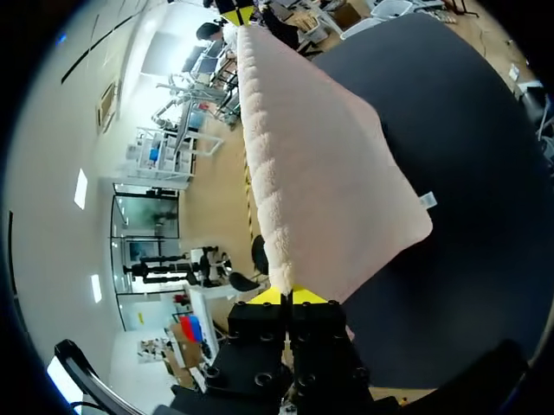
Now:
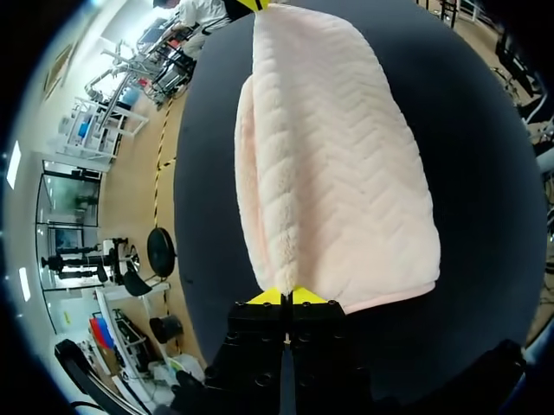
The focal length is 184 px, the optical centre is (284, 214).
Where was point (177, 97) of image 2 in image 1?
hidden
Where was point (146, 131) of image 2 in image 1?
[224, 150]
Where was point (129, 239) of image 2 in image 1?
[219, 247]
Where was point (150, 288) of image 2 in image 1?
[257, 285]
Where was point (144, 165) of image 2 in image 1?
[228, 181]
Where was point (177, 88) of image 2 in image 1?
hidden
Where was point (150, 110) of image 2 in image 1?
[222, 131]
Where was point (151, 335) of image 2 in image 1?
hidden
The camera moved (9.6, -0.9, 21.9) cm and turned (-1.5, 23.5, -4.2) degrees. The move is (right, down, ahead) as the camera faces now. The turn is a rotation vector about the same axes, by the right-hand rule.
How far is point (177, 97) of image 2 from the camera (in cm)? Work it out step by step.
In image 1: hidden, so can't triangulate
Depth ≈ 162.2 cm
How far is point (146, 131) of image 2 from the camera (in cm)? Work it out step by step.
In image 1: (224, 150)
Lens distortion: too large to triangulate
Depth ≈ 182.4 cm
